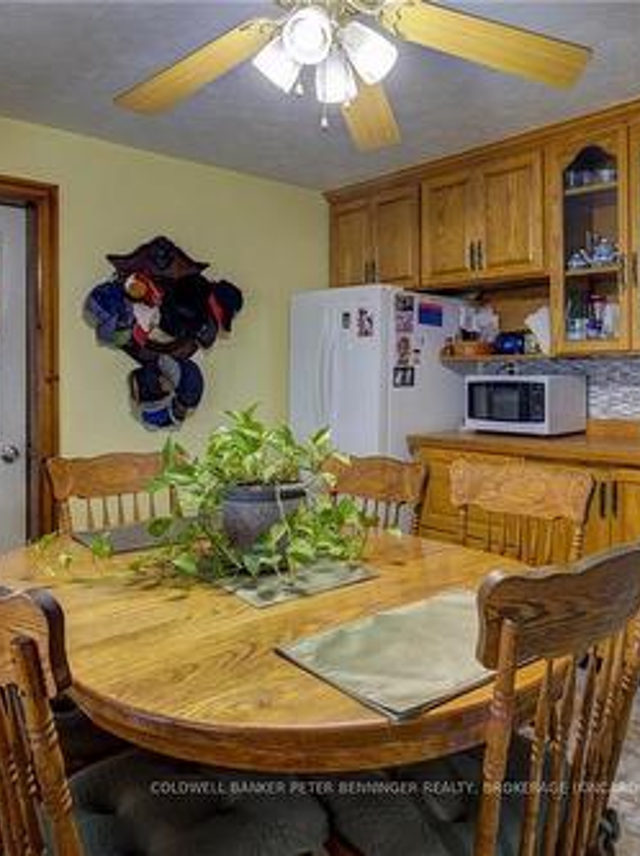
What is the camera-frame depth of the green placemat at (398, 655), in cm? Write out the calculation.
Edge pixels: (285, 658), (477, 594)
True size across the line of sight ≈ 32.9 cm
Size in pixels = √((477 − 285)² + (658 − 594)²) = 202 px
Focal length ≈ 710 px
Depth = focal length × true size / size in pixels = 710 × 32.9 / 202 = 115.6 cm
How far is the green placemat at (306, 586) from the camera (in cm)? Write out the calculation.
Edge pixels: (231, 594), (370, 569)
True size across the line of sight ≈ 30.9 cm
Size in pixels = √((370 − 231)² + (594 − 569)²) = 141 px
Depth = focal length × true size / size in pixels = 710 × 30.9 / 141 = 155.6 cm
